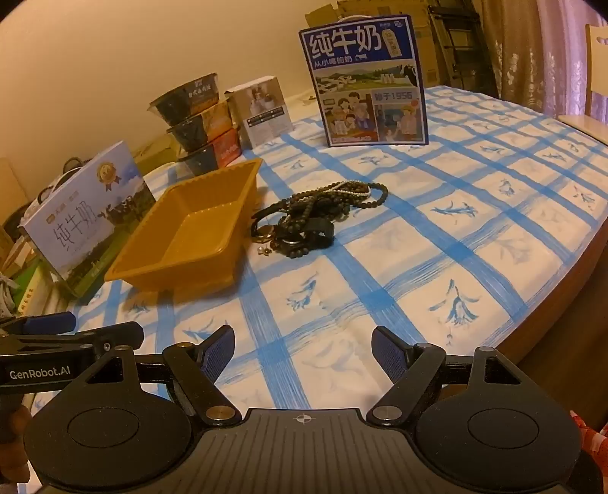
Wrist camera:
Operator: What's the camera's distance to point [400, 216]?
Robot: 35.4 centimeters
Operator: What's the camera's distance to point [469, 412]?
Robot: 5.1 centimeters
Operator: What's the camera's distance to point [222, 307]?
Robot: 32.0 centimeters
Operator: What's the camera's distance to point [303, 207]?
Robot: 37.6 centimeters
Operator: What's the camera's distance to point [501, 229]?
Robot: 28.7 centimeters
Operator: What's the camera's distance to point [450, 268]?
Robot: 27.1 centimeters
